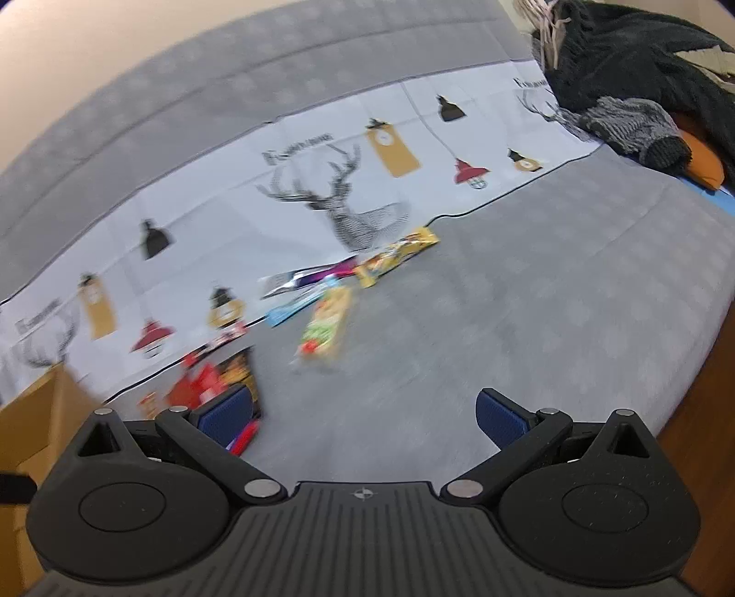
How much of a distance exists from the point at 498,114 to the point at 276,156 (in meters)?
0.475

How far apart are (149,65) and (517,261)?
28.82 inches

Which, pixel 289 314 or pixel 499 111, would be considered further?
pixel 499 111

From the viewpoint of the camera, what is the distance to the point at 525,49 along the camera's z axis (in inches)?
25.18

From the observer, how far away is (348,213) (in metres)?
0.534

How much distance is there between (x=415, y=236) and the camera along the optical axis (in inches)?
18.78

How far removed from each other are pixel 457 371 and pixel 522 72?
78.0 cm

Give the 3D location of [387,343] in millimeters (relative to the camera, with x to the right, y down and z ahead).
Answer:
(25, 40, 386)

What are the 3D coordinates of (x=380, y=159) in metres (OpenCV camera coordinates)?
(0.027, -0.262, 0.564)

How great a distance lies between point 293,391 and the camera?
371 mm

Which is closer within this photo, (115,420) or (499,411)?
(115,420)

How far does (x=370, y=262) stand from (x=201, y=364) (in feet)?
0.908

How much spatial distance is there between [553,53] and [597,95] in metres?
0.185

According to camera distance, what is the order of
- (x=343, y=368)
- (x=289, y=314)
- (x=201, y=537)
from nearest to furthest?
(x=201, y=537)
(x=343, y=368)
(x=289, y=314)

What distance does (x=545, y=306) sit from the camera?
0.361 metres

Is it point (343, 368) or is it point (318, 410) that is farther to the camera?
point (343, 368)

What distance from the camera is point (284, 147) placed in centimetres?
53.3

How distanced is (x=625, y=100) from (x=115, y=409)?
1.201m

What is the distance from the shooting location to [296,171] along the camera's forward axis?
53.5 cm

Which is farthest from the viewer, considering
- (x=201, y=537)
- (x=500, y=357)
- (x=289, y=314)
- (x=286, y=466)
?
(x=289, y=314)

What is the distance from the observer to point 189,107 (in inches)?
18.93

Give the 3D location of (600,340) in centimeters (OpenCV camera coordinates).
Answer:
(25.5, 3.4, 30.8)

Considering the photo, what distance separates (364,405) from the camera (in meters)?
0.338
